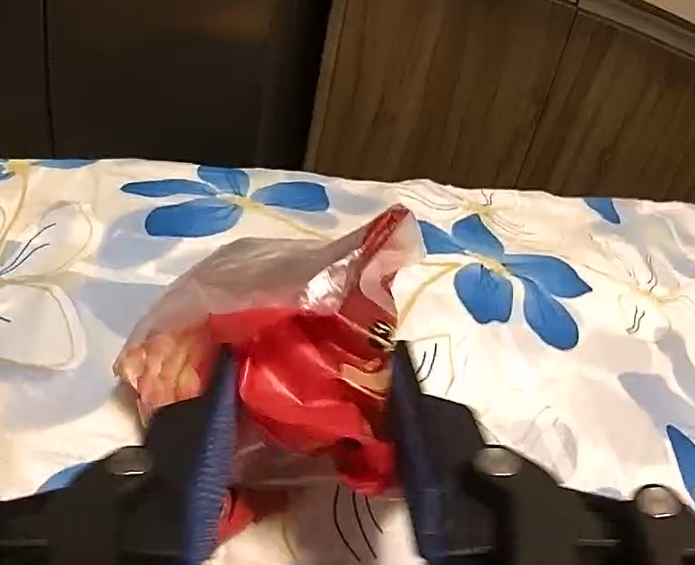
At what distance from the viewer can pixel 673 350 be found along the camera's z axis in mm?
232

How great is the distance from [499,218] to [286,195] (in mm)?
121

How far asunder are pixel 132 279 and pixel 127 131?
24.34 inches

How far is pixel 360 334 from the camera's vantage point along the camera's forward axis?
0.109 meters

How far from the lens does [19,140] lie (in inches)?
30.59

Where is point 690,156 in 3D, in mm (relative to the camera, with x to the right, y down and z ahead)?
(494, -165, 653)

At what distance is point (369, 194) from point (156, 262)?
123 mm

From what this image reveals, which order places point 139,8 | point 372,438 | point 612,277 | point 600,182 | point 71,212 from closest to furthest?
point 372,438, point 71,212, point 612,277, point 139,8, point 600,182

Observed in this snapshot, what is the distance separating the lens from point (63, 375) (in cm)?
14.6

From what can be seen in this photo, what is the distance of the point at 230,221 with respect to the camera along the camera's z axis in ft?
0.730

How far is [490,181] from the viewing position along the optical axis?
76.6cm

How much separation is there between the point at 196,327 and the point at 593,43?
0.678 meters

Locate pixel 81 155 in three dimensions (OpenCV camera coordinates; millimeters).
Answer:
(-414, -191, 762)

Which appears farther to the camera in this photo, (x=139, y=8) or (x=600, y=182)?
(x=600, y=182)

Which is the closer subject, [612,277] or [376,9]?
[612,277]

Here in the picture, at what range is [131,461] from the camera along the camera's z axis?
0.079 m

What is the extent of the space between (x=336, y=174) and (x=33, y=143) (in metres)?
0.507

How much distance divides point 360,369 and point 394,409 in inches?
0.44

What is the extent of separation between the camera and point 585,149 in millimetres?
695

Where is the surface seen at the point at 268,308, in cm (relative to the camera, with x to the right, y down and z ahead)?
(-1.6, 0.5, 10.8)

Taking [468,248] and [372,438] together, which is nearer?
[372,438]

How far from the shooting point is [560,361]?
0.198 m

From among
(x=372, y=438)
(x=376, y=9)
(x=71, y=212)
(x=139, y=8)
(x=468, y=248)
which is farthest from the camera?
(x=376, y=9)
